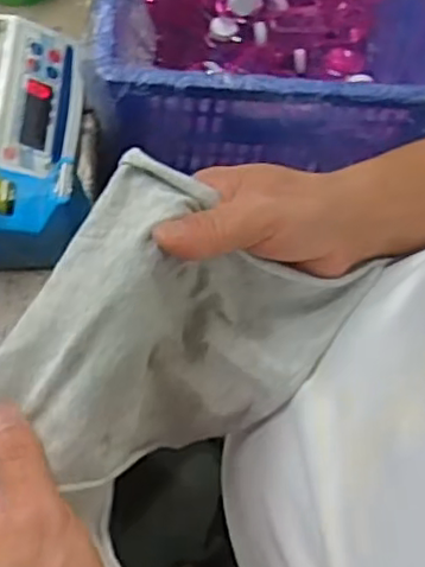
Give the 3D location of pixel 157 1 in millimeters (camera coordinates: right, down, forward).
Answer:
(-73, -375, 961)

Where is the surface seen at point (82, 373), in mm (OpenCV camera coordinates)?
(-58, 39, 342)

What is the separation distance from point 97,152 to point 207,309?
1.378 feet

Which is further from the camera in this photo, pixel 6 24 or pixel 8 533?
pixel 6 24

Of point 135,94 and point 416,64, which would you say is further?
point 416,64

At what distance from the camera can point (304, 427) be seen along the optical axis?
0.377 m

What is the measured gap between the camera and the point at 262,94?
0.673 metres

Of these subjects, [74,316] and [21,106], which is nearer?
[74,316]

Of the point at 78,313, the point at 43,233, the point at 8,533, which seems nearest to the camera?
the point at 8,533

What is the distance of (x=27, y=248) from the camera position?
0.648 m

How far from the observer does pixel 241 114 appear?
716 mm

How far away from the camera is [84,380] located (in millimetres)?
342

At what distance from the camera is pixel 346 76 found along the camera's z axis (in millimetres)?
929

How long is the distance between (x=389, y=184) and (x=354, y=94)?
0.311 meters

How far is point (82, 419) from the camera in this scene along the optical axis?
0.346 metres

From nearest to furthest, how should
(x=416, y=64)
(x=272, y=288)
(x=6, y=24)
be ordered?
(x=272, y=288) → (x=6, y=24) → (x=416, y=64)

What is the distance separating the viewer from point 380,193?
39.0 cm

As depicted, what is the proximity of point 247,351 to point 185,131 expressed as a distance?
0.399 m

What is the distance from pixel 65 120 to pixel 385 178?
0.402 meters

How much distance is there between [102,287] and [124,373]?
0.129 ft

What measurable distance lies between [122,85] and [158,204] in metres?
0.338

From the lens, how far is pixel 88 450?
1.162ft

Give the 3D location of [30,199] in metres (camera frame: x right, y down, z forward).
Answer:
(-0.150, -0.069, 0.611)
